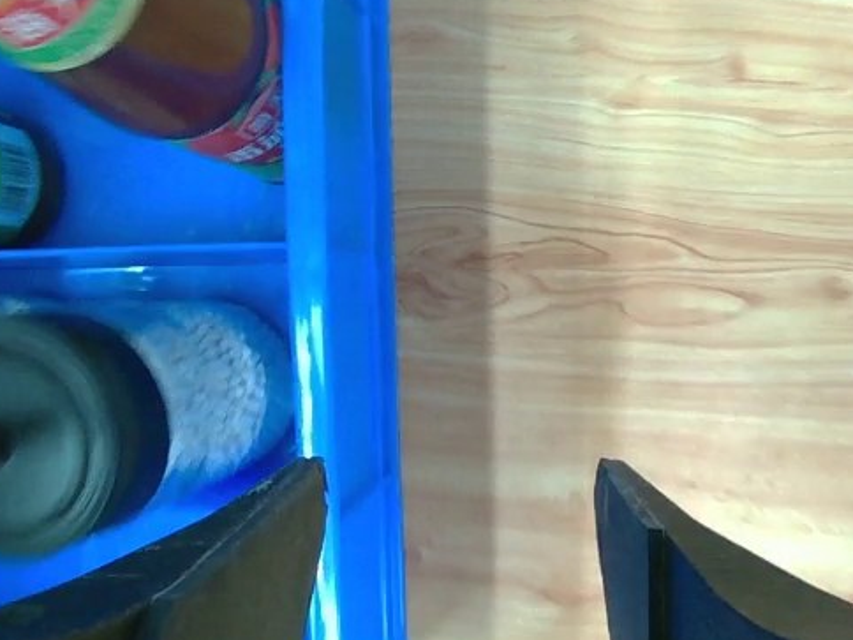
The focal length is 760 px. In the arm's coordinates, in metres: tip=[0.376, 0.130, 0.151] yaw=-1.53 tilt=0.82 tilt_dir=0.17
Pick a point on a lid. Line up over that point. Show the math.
Lid: pixel (41, 374)
Going straight down, the gripper lands at: (523, 412)
Gap right in the picture ≈ -0.101 m
Gap up in the picture ≈ 0.019 m
Picture right, in the arm's axes = (cos(yaw), sin(yaw)) = (cos(-1.53), sin(-1.53)) = (0.041, -0.999)
Picture up, in the arm's axes = (-sin(yaw), cos(yaw)) = (0.999, 0.041)
Move = gap right × picture right + gap up × picture up = -0.101 × (0.041, -0.999) + 0.019 × (0.999, 0.041) = (0.015, 0.102) m
Goal = tip + move = (0.376, 0.130) + (0.015, 0.102) = (0.391, 0.232) m
Length of the move = √(0.015² + 0.102²) = 0.103 m
Lined up already (within 0.02 m)? 0.103 ≥ 0.02, so no
